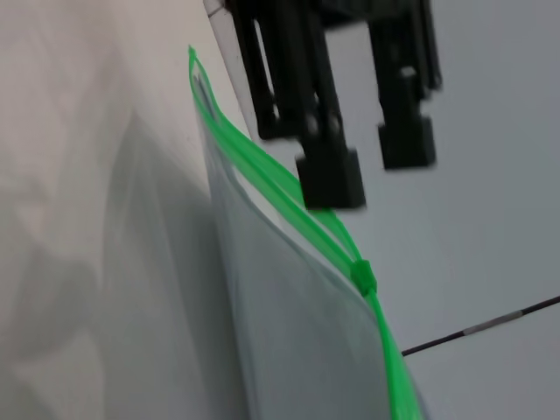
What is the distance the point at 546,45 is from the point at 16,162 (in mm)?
396

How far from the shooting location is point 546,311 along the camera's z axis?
15.61 inches

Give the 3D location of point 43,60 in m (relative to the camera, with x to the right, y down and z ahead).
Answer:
(-0.148, -0.092, 0.328)

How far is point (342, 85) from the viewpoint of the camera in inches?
20.01

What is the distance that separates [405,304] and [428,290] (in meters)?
0.023

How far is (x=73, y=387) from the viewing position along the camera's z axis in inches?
9.95

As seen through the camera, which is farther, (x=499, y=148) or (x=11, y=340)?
(x=499, y=148)

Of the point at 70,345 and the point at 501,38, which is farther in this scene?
the point at 501,38

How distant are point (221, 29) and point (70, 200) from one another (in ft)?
1.114

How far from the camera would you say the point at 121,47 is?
0.406 m

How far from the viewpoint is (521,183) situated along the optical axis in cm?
42.1

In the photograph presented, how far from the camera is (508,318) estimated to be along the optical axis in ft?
1.338

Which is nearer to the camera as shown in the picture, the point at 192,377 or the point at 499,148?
the point at 192,377

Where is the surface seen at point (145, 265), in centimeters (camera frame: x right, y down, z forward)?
(-8.6, 3.3, 32.7)

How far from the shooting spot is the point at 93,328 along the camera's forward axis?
0.275 metres

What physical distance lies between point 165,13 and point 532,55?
0.321 meters

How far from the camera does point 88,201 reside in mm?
311
